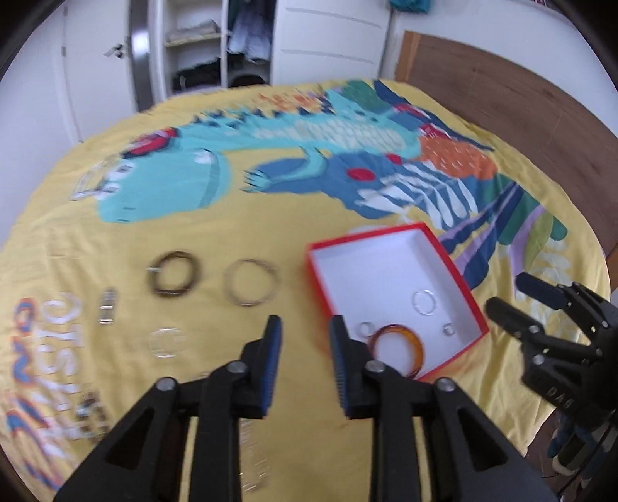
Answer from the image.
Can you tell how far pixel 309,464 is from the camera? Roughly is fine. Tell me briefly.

That's 18 cm.

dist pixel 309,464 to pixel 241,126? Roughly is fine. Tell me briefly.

It's about 76 cm.

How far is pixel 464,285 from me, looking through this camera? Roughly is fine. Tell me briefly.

About 29 cm.

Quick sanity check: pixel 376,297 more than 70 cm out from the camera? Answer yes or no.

No.

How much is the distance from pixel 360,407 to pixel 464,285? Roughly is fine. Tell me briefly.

Straight line: 31 cm.

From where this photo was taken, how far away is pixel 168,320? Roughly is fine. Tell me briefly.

26 cm.

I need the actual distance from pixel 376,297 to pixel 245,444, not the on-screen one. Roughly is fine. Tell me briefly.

Roughly 24 cm in a straight line.

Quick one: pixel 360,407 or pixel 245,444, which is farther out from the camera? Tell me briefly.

Pixel 245,444 is the farther one.

